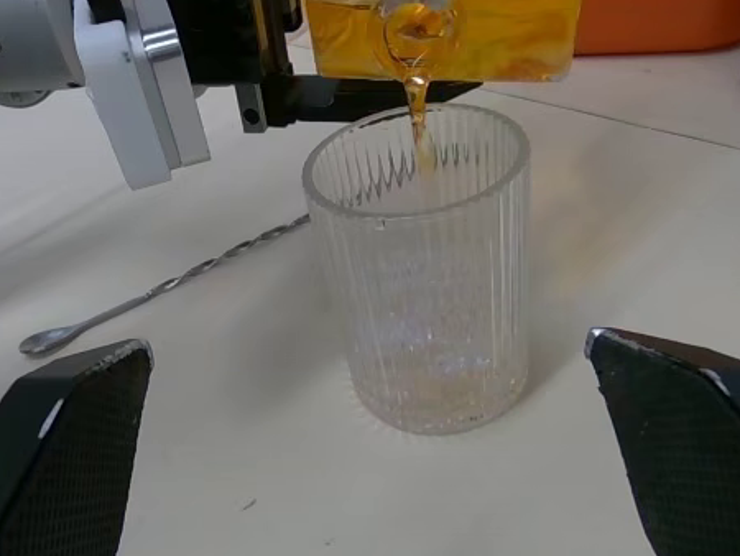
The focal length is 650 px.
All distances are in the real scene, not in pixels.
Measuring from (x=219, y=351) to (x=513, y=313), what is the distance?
13.1 cm

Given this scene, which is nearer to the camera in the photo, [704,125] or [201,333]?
[201,333]

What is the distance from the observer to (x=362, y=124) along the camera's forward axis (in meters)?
0.21

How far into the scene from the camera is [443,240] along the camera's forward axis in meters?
0.18

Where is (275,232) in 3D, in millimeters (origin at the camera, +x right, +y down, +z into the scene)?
(-50, -24, 339)

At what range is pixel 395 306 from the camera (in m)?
0.19

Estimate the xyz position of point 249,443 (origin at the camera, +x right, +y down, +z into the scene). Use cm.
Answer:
(-4.5, 6.2, 23.6)

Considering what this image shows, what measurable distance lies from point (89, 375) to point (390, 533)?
149 mm

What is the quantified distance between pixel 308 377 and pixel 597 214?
0.16 meters

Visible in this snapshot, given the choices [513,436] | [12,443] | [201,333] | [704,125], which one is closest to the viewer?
[12,443]

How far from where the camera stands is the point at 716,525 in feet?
0.25

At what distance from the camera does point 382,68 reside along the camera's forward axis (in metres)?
0.21

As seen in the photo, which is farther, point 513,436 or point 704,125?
point 704,125

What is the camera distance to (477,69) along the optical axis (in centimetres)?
21.0

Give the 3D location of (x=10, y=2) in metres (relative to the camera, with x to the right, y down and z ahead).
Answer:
(-0.123, -0.095, 0.213)

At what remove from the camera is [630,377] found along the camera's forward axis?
9.6 centimetres

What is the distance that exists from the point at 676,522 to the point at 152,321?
0.847ft

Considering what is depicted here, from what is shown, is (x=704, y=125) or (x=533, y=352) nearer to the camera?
(x=533, y=352)

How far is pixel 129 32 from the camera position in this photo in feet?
0.59

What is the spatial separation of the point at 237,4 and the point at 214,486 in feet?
0.53

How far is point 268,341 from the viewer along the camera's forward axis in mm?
277

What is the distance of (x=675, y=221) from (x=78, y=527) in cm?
28.6

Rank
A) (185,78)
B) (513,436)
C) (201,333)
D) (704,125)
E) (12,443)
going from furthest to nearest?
(704,125)
(201,333)
(513,436)
(185,78)
(12,443)
